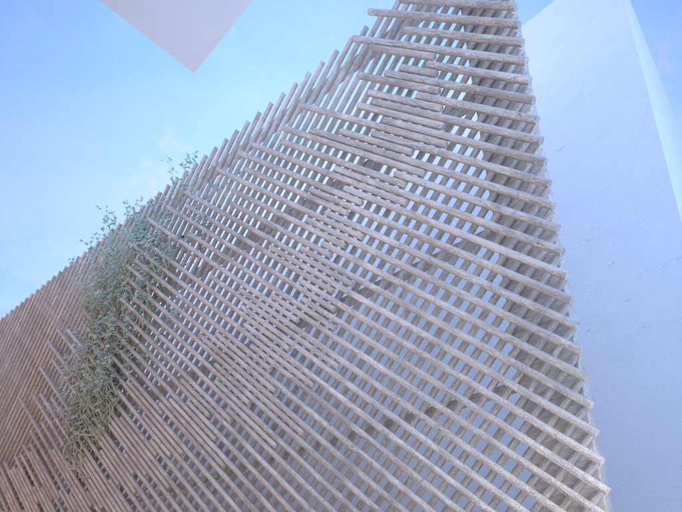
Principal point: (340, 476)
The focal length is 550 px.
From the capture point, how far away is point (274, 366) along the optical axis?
3.15m

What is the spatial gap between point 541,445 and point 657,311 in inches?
54.4

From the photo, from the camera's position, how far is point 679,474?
272 cm

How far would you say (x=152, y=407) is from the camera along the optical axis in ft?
12.5

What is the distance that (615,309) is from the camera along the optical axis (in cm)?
305

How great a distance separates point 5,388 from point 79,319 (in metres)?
1.44

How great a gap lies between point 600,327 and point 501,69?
4.58 feet

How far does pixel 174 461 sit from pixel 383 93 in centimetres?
249

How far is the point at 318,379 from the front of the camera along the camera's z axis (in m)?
2.92

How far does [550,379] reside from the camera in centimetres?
217

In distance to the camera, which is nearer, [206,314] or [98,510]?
[206,314]

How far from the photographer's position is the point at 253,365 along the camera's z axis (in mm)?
3247

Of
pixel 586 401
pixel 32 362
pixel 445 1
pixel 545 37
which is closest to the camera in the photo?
pixel 586 401

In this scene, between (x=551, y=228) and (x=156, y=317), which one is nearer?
(x=551, y=228)

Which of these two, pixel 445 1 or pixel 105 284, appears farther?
pixel 105 284

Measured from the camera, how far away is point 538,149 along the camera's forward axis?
244cm

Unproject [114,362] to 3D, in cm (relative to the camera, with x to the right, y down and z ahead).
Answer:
(-175, -88, 423)

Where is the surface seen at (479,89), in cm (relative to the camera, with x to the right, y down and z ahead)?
(66, -185, 261)

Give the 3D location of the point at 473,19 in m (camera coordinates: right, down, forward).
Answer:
(0.65, -2.26, 2.71)

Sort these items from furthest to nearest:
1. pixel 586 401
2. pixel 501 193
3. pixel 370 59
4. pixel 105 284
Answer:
pixel 105 284 > pixel 370 59 > pixel 501 193 > pixel 586 401

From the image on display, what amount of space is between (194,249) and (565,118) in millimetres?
2548

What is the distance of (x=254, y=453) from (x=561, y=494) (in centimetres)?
168

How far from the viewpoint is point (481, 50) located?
8.95ft
